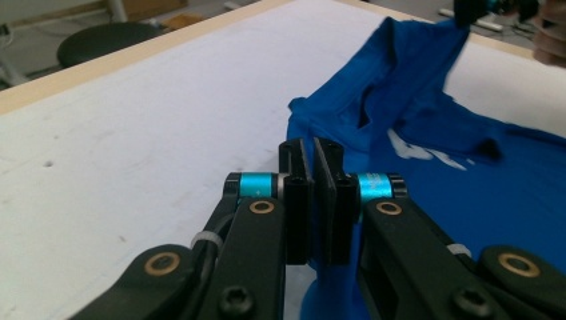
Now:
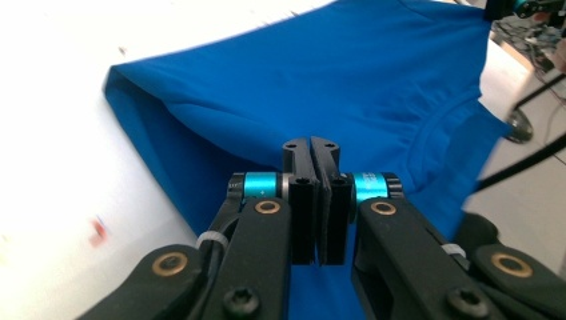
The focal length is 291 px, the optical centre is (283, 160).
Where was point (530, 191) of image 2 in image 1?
out of view
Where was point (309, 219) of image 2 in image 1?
on the gripper
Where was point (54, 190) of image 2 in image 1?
out of view
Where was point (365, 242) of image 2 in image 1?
on the gripper
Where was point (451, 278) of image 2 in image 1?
on the gripper
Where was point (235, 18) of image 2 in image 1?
hidden
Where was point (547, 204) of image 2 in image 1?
out of view
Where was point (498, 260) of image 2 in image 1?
on the gripper
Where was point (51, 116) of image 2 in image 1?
out of view
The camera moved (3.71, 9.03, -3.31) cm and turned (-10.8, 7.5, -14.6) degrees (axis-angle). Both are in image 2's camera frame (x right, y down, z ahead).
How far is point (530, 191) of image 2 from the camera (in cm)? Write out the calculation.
Same point in image 1: out of view, so can't triangulate
Depth ≈ 150.1 cm
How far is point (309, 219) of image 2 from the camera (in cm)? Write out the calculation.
Same point in image 1: it moves with the camera, so can't triangulate
Depth ≈ 8.7 cm
